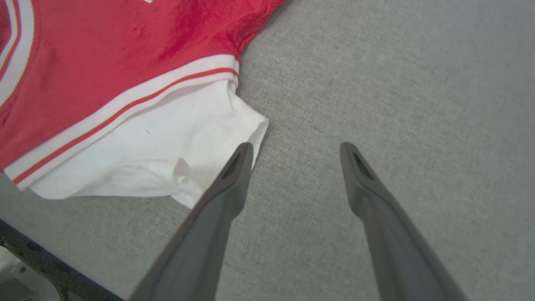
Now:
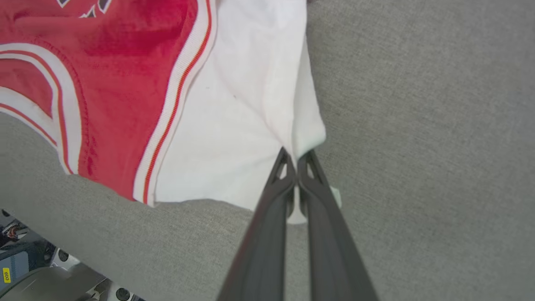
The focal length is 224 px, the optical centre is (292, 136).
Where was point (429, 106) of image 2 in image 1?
[410, 51]
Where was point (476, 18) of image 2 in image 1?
out of view
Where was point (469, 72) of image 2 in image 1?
[437, 31]
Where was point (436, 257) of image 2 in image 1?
[434, 185]
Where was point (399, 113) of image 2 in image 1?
[387, 53]
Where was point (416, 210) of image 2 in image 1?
[410, 137]
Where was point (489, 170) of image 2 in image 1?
[465, 107]
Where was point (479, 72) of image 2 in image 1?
[444, 32]
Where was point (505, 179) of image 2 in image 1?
[479, 115]
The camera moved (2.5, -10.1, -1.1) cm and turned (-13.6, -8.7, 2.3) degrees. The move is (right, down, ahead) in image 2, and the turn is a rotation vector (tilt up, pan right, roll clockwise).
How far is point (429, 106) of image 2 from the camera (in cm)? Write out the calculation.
In image 1: (410, 51)
Lens distortion: small
With the camera's turn undone = (410, 51) rotated by (13.6, 8.7, -2.3) degrees = (474, -39)
Parallax in y = -39 - 106 = -145 px
Pixels from centre = -39 - 136 = -175 px
Depth = (focal length × move down - pixels from centre × move ahead) / parallax = (224 × (-10.1) - (-175) × (-1.1)) / (-145) = (-2262.4 - 192.5) / (-145) = -2454.9 / (-145) = 16.9 cm
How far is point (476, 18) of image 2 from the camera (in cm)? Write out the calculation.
In image 1: out of view, so can't triangulate
Depth ≈ 16.8 cm
